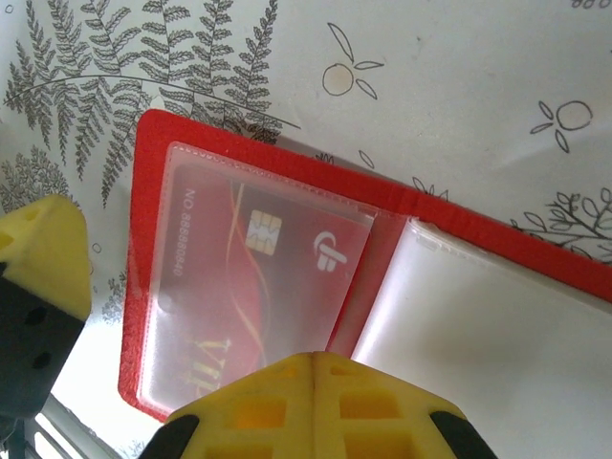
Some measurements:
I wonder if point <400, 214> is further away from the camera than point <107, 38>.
No

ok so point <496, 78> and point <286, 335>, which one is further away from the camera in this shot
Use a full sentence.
From the camera's viewpoint, the farther of point <496, 78> and point <286, 335> is point <286, 335>.

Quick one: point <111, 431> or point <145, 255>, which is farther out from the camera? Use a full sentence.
Between point <145, 255> and point <111, 431>, the object deeper in the scene is point <111, 431>.

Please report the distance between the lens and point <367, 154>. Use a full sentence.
Looking through the camera, point <367, 154> is about 95 mm away.

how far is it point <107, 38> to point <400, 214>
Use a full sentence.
As the crow flies, point <107, 38> to point <400, 214> is 123 mm.

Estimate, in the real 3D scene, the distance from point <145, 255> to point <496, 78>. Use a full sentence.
The real-world distance between point <145, 255> and point <496, 78> is approximately 105 mm.

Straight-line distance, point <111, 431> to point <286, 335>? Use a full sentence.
A string stretched from point <111, 431> to point <286, 335> would measure 151 mm.

